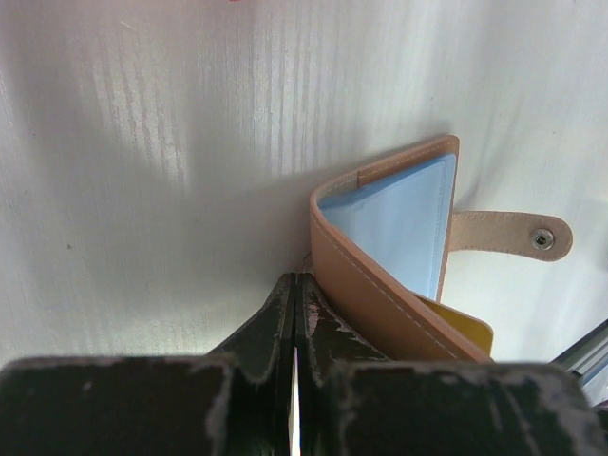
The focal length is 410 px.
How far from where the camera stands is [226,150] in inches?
4.64

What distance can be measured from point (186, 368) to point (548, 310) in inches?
14.83

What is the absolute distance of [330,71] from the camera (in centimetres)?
12.8

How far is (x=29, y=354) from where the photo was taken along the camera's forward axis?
0.11 metres

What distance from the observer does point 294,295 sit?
116mm

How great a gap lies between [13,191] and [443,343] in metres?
0.10

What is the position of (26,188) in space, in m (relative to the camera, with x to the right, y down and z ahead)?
(-0.064, -0.009, 0.093)

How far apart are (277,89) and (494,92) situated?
0.370ft

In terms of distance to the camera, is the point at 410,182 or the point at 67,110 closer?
the point at 67,110

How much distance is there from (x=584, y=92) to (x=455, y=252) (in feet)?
0.40

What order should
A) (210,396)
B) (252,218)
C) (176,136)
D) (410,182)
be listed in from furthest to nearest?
(410,182), (252,218), (176,136), (210,396)

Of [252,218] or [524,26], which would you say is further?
[524,26]

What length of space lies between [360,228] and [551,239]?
95 mm

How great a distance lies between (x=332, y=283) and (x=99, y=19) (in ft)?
0.28

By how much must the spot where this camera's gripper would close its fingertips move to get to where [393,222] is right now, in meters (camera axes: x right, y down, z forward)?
(0.036, -0.021, 0.004)

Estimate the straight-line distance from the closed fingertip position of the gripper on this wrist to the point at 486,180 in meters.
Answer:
0.12

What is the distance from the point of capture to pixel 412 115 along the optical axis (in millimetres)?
157

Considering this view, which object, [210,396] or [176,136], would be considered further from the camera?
[176,136]

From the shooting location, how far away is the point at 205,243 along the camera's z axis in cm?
12.5

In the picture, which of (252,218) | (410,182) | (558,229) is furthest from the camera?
(558,229)

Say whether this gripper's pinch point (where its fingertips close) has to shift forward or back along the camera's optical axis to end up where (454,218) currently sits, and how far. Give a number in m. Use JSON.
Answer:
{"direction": "forward", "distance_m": 0.042}

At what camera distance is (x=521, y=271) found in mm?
273

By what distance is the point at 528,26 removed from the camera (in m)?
0.18

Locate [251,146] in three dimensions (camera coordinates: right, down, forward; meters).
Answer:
(-0.016, -0.024, 0.122)

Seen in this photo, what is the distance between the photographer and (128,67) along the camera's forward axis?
95 mm

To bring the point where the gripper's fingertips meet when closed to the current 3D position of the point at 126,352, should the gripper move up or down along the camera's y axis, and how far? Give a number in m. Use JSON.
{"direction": "down", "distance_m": 0.019}

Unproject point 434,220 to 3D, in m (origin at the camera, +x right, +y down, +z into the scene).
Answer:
(0.054, -0.003, 0.170)
